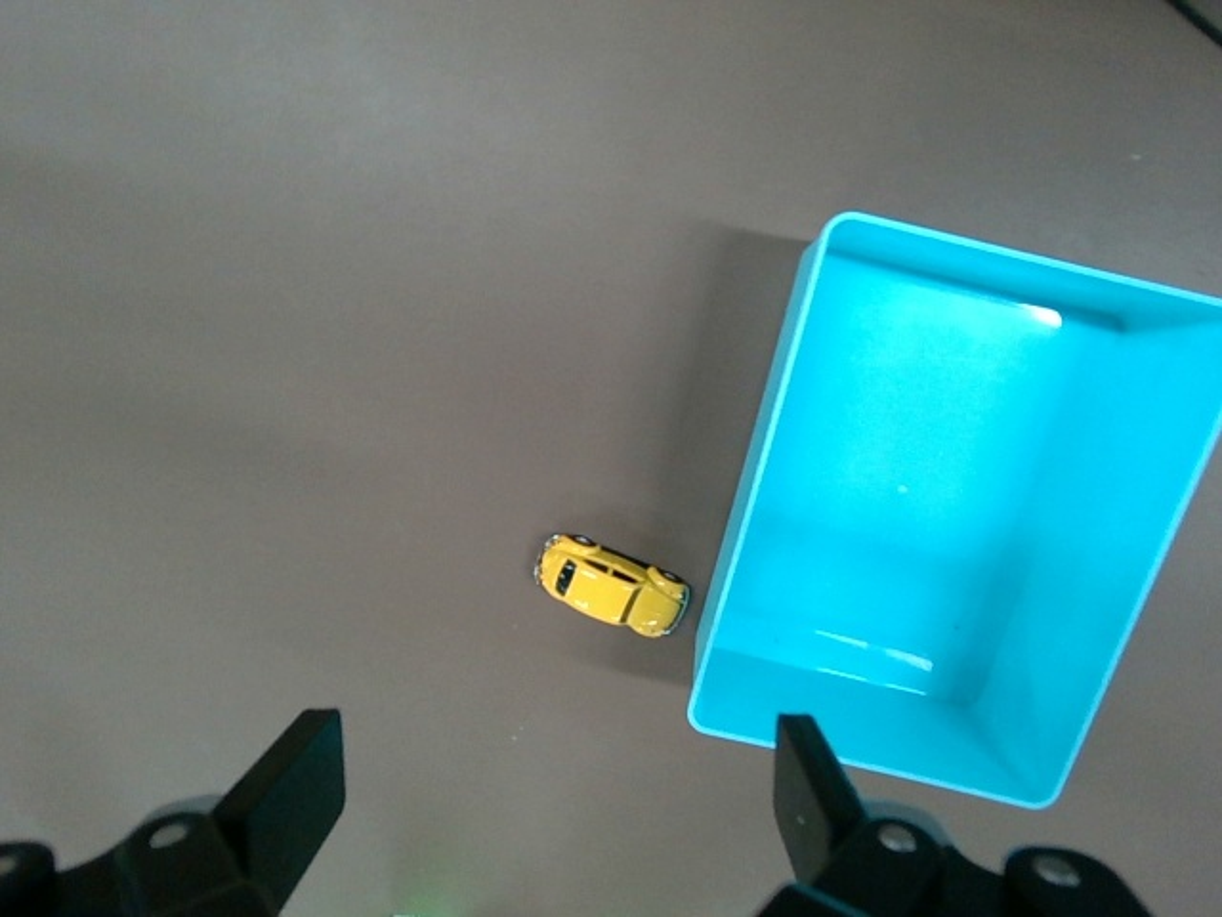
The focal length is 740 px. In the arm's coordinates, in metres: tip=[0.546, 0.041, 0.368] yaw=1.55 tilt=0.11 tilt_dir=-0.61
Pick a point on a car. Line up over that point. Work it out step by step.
Car: pixel (611, 587)
Going straight down, the gripper lands at: (626, 438)
Error right in the image ≈ -0.011 m
Error up in the image ≈ -0.100 m
Image right, in the arm's axes = (cos(yaw), sin(yaw)) = (cos(1.55), sin(1.55)) = (0.021, 1.000)
Image up, in the arm's axes = (-sin(yaw), cos(yaw)) = (-1.000, 0.021)
Move = error right * image right + error up * image up = -0.011 * (0.021, 1.000) + (-0.100) * (-1.000, 0.021) = (0.100, -0.013) m
New position = tip + move = (0.546, 0.041) + (0.100, -0.013) = (0.646, 0.028) m
Distance to move = sqrt(0.100^2 + (-0.013)^2) = 0.101 m
Lined up before moving (within 0.02 m)? 0.101 >= 0.02, so no
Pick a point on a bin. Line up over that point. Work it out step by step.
Bin: pixel (755, 488)
Going straight down, the gripper lands at: (626, 438)
Error right in the image ≈ 0.076 m
Error up in the image ≈ -0.011 m
Image right, in the arm's axes = (cos(yaw), sin(yaw)) = (cos(1.55), sin(1.55)) = (0.021, 1.000)
Image up, in the arm's axes = (-sin(yaw), cos(yaw)) = (-1.000, 0.021)
Move = error right * image right + error up * image up = 0.076 * (0.021, 1.000) + (-0.011) * (-1.000, 0.021) = (0.013, 0.076) m
New position = tip + move = (0.546, 0.041) + (0.013, 0.076) = (0.559, 0.117) m
Distance to move = sqrt(0.013^2 + 0.076^2) = 0.077 m
Lined up before moving (within 0.02 m)? 0.077 >= 0.02, so no
